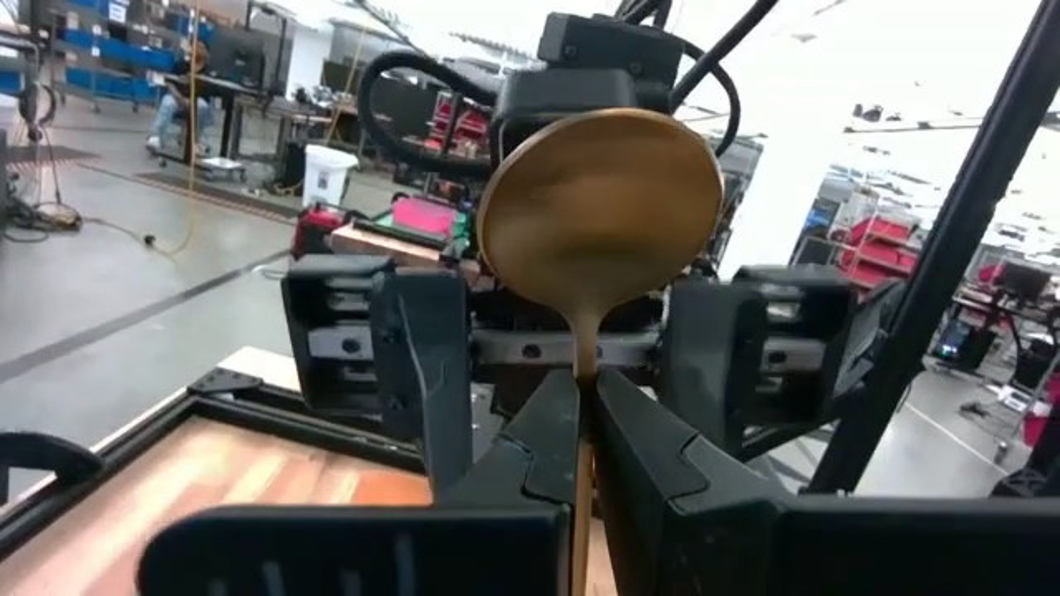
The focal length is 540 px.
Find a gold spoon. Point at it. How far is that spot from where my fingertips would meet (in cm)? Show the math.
Where the fingertips would meet: pixel (583, 396), depth ≈ 11.0 cm
Gold spoon: pixel (600, 224), depth ≈ 8.8 cm
Ahead = object depth − fingertip depth = 8.8 − 11.0 = -2.2 cm
Right of the fingertips ≈ 0.1 cm
Down from the fingertips ≈ -3.2 cm
Distance = √(ahead² + right² + down²) = √((-2.2)² + 0.1² + (-3.2)²) = 3.9 cm
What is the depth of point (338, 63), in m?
4.856
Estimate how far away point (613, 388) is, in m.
0.094
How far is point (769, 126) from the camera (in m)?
4.683
